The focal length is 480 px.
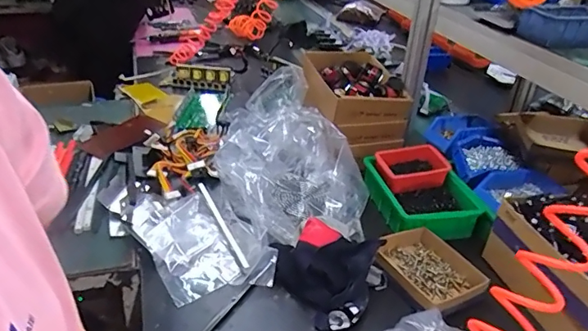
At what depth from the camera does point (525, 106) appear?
1.271 meters

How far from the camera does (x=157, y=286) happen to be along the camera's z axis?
79.3 centimetres

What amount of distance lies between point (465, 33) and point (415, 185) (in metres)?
0.325

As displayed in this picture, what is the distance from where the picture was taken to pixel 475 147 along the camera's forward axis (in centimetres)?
103.7

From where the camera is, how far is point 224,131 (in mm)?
1136

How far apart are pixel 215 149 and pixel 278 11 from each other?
1537mm

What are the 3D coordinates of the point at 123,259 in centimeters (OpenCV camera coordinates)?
(-30.2, 16.6, 85.2)

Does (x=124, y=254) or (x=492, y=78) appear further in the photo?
(x=492, y=78)

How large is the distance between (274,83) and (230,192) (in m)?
0.318

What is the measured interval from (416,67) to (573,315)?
1.951 feet

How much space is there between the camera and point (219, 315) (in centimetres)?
76.7

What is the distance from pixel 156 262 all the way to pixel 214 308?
13.9 centimetres

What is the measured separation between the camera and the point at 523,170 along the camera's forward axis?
100.6cm

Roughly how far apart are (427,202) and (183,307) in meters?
0.535

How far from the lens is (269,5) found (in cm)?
190.2

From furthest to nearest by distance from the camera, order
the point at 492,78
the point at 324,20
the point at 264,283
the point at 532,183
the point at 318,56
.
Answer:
1. the point at 324,20
2. the point at 492,78
3. the point at 318,56
4. the point at 532,183
5. the point at 264,283

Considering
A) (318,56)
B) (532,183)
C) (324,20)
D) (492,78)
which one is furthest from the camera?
(324,20)

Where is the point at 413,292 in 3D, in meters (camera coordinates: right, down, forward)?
(0.194, 0.206, 0.782)

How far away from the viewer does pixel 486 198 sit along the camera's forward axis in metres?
0.973

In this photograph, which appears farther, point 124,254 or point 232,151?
point 232,151

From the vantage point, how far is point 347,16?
2.271m

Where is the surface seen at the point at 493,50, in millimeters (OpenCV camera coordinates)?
(362, -209, 875)

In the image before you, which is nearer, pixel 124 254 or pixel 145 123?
pixel 124 254
